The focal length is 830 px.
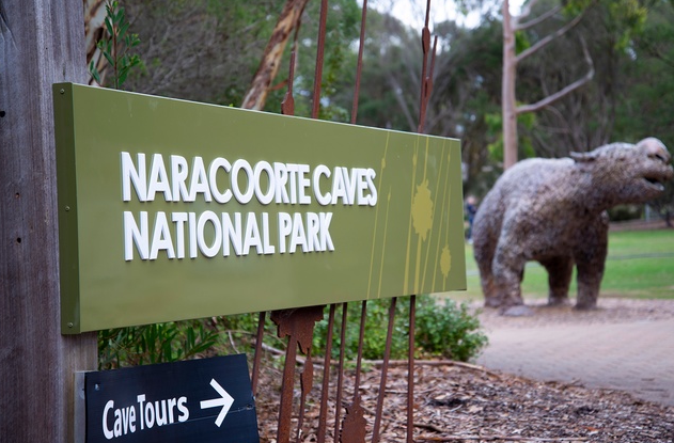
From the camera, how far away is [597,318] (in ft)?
41.9

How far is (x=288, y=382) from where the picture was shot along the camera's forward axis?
3.55 meters

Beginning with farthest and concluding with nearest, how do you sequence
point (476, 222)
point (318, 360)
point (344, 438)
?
point (476, 222), point (318, 360), point (344, 438)

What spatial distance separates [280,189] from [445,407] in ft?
10.4

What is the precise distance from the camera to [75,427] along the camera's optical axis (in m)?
2.66

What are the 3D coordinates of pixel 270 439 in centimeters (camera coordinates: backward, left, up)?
(-496, 39, -129)

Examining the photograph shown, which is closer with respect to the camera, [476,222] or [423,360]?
[423,360]

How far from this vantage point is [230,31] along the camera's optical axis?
9.29m

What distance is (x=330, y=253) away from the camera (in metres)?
3.56

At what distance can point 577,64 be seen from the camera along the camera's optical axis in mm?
34850

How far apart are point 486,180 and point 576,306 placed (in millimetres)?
28070

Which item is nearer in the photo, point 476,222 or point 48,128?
point 48,128

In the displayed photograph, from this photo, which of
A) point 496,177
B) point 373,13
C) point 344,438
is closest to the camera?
point 344,438

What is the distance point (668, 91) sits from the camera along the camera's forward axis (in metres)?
23.9

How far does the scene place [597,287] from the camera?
44.9ft

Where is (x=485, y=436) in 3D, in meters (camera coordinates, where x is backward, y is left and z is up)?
(-5.17, -0.92, -1.33)

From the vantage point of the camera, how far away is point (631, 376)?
24.9ft

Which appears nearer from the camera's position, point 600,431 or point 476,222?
point 600,431

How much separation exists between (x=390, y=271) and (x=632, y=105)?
27305 mm

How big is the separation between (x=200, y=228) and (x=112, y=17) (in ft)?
3.47

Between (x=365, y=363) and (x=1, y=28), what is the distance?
16.1 ft

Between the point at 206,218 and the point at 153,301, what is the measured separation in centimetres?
36

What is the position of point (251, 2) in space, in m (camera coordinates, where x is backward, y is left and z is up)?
(-9.63, 0.99, 2.53)
